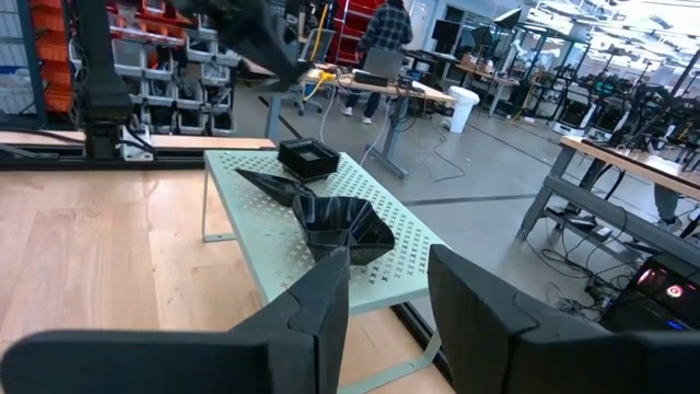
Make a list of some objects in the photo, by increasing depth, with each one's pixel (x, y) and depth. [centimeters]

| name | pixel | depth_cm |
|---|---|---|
| black plastic bowl | [326, 223] | 37.7 |
| black plastic bowl | [282, 190] | 42.8 |
| clear plastic bin | [159, 62] | 203.7 |
| clear plastic bin | [156, 92] | 209.5 |
| clear plastic bin | [190, 94] | 217.7 |
| clear plastic bin | [218, 99] | 223.1 |
| clear plastic bin | [189, 122] | 228.9 |
| clear plastic bin | [222, 125] | 242.2 |
| white trash bin | [466, 99] | 467.6 |
| black monitor | [445, 32] | 504.3 |

